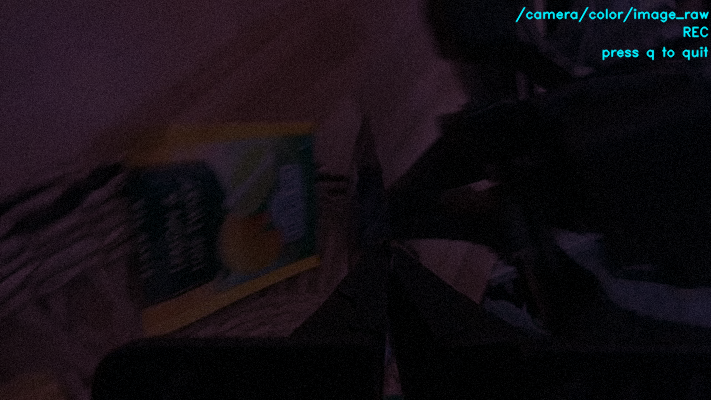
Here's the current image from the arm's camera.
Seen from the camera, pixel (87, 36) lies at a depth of four inches.
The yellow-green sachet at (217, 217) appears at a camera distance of five inches.
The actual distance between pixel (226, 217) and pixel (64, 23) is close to three inches.
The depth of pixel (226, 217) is five inches.
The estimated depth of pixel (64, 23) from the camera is four inches.
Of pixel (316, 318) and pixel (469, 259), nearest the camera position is pixel (316, 318).
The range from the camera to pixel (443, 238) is seven inches.
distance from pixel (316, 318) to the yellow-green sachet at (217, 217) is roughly three inches
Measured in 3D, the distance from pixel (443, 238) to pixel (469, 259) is eight inches.
